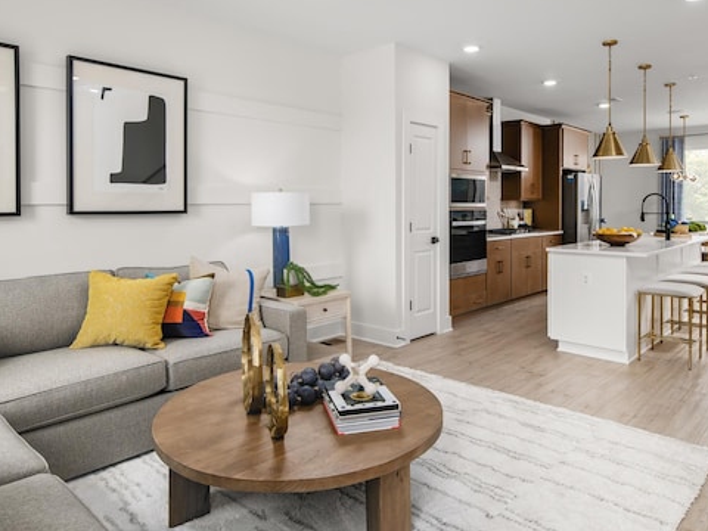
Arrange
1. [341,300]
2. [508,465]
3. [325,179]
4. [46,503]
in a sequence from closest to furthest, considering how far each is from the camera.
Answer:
[46,503], [508,465], [341,300], [325,179]

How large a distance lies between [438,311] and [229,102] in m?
2.68

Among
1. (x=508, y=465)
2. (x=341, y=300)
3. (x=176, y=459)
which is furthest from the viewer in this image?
(x=341, y=300)

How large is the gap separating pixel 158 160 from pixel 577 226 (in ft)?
20.7

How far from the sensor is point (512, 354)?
14.6ft

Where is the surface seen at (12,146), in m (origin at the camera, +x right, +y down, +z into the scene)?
(-1.85, -0.65, 2.93)

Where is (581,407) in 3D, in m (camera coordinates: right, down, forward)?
(1.35, 0.84, 3.25)

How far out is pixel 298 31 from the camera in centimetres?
417

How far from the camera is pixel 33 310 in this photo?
9.02ft

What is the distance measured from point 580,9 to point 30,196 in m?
3.75

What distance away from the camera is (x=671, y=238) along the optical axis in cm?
601

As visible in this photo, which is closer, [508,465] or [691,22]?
[508,465]

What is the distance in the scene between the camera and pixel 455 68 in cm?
536

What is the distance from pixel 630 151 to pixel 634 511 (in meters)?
9.33

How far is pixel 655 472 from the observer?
8.02 ft

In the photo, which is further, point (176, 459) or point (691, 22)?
point (691, 22)

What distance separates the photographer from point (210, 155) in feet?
12.8

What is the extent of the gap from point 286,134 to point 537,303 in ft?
13.4

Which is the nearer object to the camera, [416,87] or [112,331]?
[112,331]

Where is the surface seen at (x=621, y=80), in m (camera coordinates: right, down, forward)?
(2.93, -2.03, 5.94)

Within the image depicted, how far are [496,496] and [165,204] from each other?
8.74ft

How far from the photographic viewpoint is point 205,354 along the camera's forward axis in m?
2.79

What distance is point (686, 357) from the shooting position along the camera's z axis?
14.1ft
